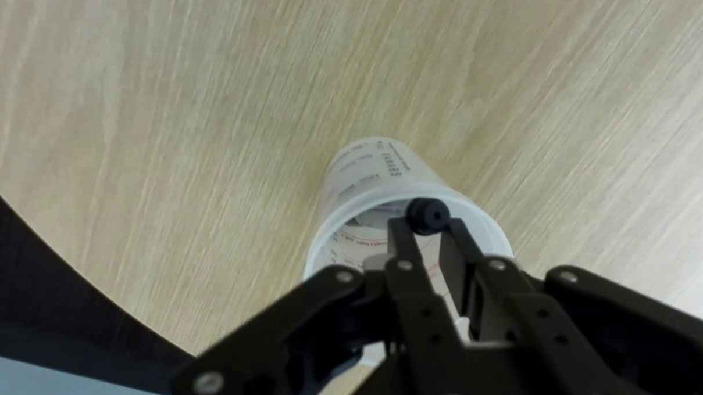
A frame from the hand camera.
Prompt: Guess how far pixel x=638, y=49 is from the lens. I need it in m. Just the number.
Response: 0.256

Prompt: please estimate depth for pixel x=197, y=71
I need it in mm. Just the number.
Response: 236

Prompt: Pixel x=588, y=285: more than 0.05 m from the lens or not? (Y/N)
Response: Y.

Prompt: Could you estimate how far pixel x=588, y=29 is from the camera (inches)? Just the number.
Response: 9.8

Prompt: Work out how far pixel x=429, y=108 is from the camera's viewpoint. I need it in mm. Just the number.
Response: 260

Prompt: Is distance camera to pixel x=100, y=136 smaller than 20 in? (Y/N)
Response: Y.

